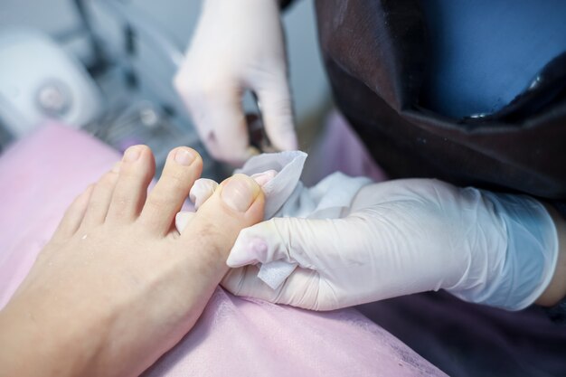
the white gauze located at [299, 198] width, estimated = 7 cm
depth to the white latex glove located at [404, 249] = 30 cm
